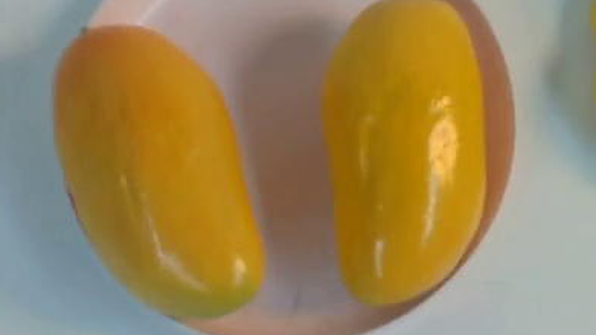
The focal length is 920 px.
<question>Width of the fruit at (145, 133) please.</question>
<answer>0.063 metres</answer>
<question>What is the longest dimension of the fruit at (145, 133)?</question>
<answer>0.111 metres</answer>
